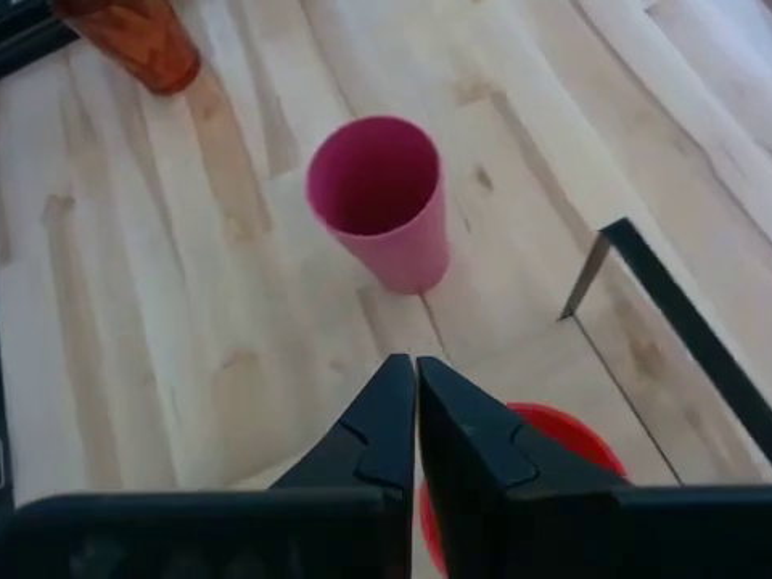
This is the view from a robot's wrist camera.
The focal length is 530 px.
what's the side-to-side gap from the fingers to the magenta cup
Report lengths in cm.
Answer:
Left: 1.1 cm
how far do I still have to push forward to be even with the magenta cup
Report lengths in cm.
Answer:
25.6 cm
